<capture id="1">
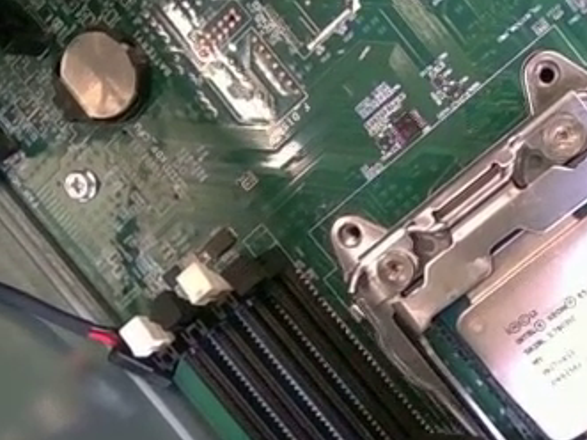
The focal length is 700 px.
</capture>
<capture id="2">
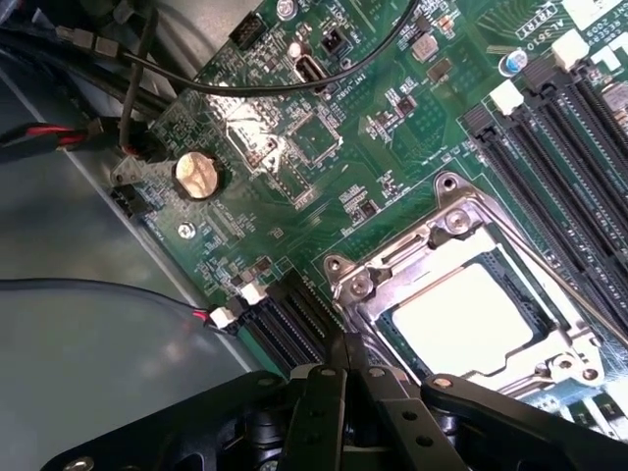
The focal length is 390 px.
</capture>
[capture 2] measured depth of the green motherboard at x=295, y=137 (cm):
15
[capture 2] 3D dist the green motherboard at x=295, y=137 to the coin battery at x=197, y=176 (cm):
4
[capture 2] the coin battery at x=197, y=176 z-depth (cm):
16
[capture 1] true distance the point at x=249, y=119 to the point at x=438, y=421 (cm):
8
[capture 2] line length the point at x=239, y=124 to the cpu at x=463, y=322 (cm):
12
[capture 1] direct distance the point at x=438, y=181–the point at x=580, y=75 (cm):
4
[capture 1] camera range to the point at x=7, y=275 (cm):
18
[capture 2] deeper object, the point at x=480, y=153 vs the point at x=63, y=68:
point at x=63, y=68
